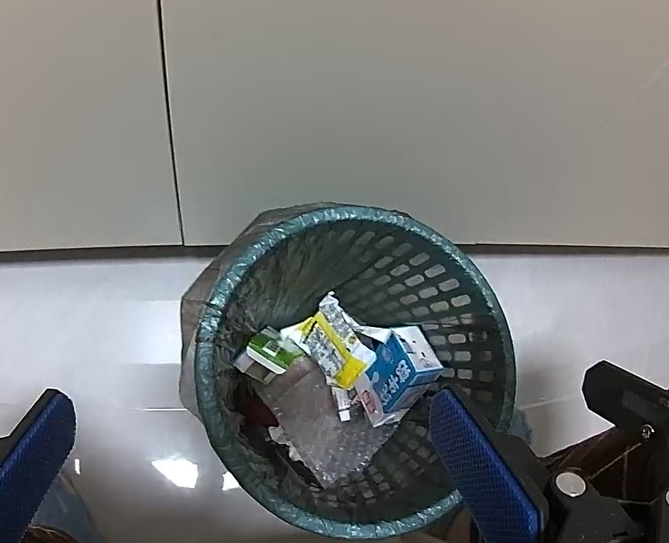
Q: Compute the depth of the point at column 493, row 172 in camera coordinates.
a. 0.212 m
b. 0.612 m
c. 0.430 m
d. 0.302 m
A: c
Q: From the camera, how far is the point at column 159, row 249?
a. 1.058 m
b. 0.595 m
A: b
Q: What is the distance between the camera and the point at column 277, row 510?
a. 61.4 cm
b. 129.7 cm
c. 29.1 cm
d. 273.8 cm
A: c
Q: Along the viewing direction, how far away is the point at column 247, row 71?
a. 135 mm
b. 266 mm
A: b
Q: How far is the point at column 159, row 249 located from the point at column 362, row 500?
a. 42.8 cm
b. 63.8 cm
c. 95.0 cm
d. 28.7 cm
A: a
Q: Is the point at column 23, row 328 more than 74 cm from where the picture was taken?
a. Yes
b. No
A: b
